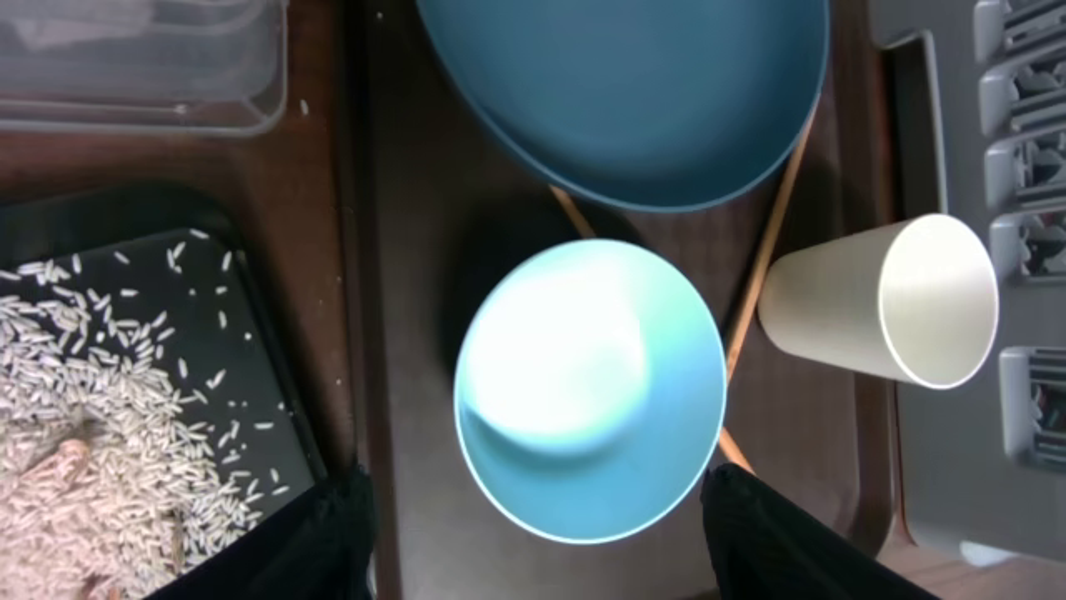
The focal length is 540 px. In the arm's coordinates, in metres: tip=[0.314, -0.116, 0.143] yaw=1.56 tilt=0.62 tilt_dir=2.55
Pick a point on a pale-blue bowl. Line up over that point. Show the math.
Pale-blue bowl: at (590, 482)
Spot straight below the gripper: (408, 395)
Gap right in the image ≈ 0.077 m
Gap up in the image ≈ -0.038 m
Image right, in the arm's axes = (cos(yaw), sin(yaw)) = (cos(1.56), sin(1.56)) = (0.011, 1.000)
Image up, in the arm's axes = (-sin(yaw), cos(yaw)) = (-1.000, 0.011)
Move = gap right · image right + gap up · image up = 0.077 · (0.011, 1.000) + (-0.038) · (-1.000, 0.011) = (0.039, 0.077) m
New position = tip + move = (0.314, -0.116) + (0.039, 0.077) = (0.353, -0.039) m
Length of the move = √(0.039² + 0.077²) = 0.086 m
Lined up before moving (within 0.02 m)? 0.086 ≥ 0.02, so no
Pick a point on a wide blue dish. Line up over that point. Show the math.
Wide blue dish: at (645, 97)
Spot straight below the gripper: (408, 395)
Gap right in the image ≈ 0.115 m
Gap up in the image ≈ 0.149 m
Image right, in the arm's axes = (cos(yaw), sin(yaw)) = (cos(1.56), sin(1.56)) = (0.011, 1.000)
Image up, in the arm's axes = (-sin(yaw), cos(yaw)) = (-1.000, 0.011)
Move = gap right · image right + gap up · image up = 0.115 · (0.011, 1.000) + 0.149 · (-1.000, 0.011) = (-0.148, 0.117) m
New position = tip + move = (0.314, -0.116) + (-0.148, 0.117) = (0.166, 0.001) m
Length of the move = √((-0.148)² + 0.117²) = 0.189 m
Lined up before moving (within 0.02 m)? 0.189 ≥ 0.02, so no
